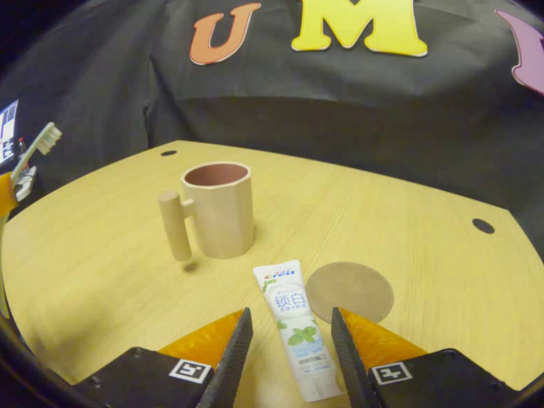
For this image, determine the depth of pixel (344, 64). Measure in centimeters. 43.3cm
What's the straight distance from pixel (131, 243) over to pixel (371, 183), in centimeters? 44.8cm
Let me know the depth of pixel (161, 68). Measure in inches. 29.4in
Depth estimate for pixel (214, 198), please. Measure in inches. 8.1in
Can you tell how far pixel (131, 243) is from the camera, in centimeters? 26.1cm
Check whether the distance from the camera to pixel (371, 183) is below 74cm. yes
